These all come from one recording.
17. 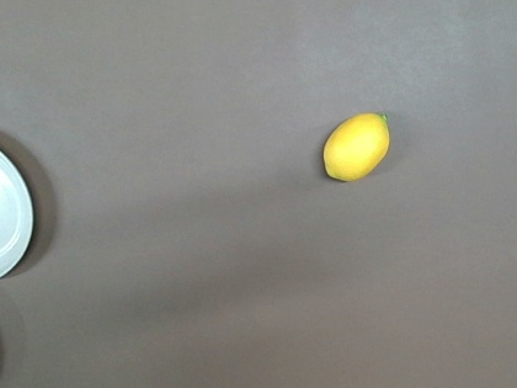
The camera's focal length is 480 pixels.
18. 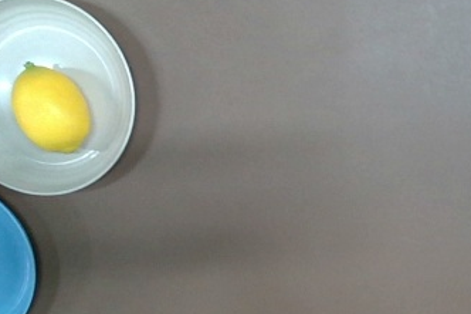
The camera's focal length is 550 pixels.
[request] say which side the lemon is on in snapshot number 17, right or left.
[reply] Right.
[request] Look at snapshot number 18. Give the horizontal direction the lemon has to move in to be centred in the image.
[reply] Right.
